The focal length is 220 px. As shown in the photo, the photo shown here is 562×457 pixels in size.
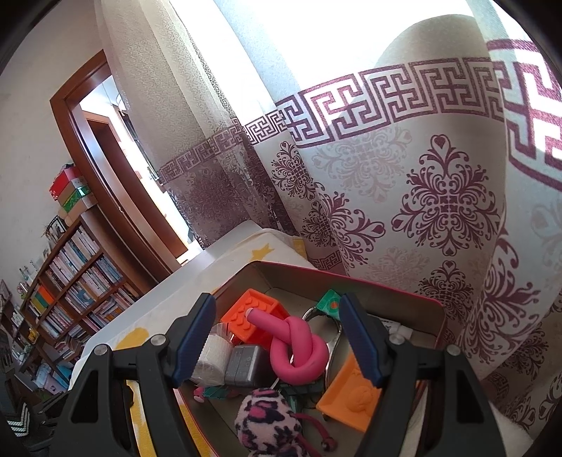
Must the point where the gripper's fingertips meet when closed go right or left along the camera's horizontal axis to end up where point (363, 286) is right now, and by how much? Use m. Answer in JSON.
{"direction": "right", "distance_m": 0.073}

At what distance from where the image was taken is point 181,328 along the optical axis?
8.1 centimetres

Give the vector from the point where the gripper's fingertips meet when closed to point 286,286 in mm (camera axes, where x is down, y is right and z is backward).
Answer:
(23, 11, -146)

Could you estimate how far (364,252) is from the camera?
224 millimetres

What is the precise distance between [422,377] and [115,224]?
1.640 metres

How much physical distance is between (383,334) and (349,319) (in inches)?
0.84

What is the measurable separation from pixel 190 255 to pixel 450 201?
2.630 metres

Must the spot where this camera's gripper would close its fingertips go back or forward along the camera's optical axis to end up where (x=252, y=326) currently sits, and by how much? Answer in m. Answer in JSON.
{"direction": "forward", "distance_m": 0.064}

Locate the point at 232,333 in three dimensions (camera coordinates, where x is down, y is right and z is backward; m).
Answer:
(0.094, -0.045, -0.200)

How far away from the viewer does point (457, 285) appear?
21.4 centimetres

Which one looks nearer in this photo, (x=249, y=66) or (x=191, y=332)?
(x=191, y=332)

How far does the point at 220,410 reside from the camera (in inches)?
6.85

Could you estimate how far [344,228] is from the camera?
0.219m

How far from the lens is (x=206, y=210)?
0.556m

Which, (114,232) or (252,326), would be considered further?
(114,232)

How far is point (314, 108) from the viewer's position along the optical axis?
0.484ft

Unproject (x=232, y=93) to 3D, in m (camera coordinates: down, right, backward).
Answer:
(-0.319, -0.096, -0.386)

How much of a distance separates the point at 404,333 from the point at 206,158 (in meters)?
0.535

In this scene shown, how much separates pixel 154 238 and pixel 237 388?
1626 mm

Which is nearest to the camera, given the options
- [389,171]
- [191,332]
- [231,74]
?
[191,332]

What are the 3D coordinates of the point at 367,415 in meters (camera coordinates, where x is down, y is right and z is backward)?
(0.102, 0.052, -0.085)

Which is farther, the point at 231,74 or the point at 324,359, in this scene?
the point at 231,74

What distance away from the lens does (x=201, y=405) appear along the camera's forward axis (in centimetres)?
16.1

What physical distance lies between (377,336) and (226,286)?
0.228 meters

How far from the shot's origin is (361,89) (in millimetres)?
126

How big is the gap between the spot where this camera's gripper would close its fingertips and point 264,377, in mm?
79

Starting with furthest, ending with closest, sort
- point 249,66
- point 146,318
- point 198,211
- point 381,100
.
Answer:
point 198,211
point 146,318
point 249,66
point 381,100
